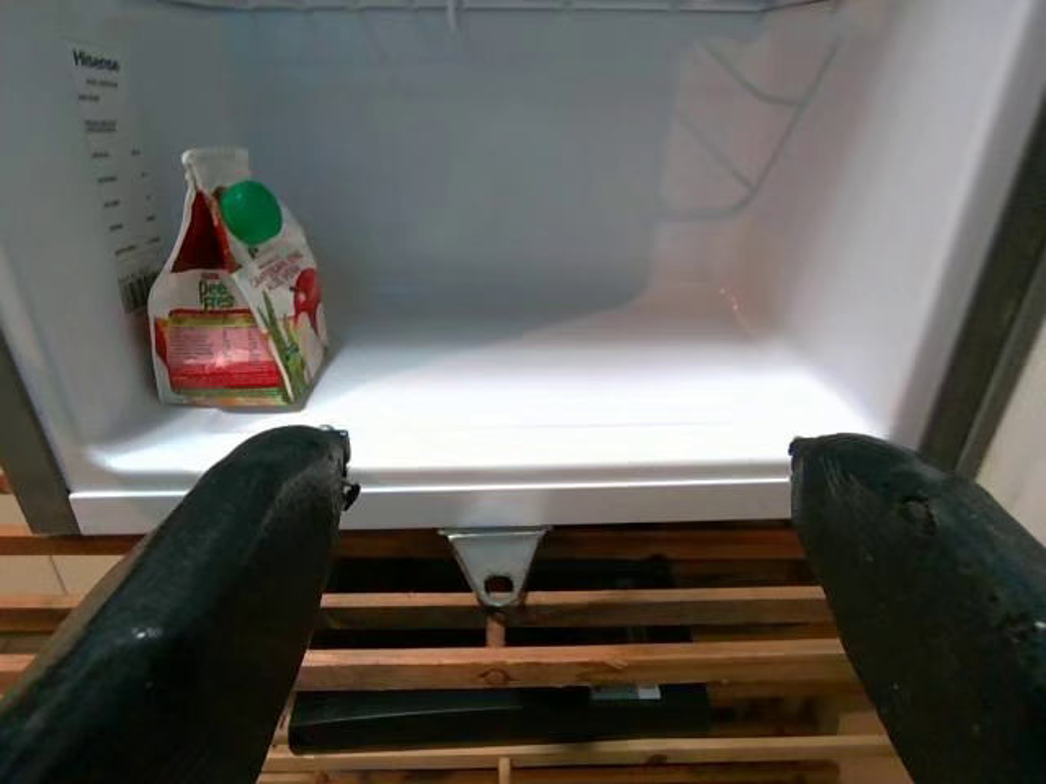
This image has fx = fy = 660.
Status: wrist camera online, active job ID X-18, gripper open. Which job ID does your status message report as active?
The active job ID is X-18.
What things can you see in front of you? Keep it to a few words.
Carton, white fridge compartment, wooden slats, gripper fingers
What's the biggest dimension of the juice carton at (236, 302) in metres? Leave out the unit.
0.125
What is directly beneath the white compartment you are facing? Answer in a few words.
Wooden slats
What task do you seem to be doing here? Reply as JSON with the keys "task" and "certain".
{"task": "putting an item into or taking it out of a fridge", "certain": false}
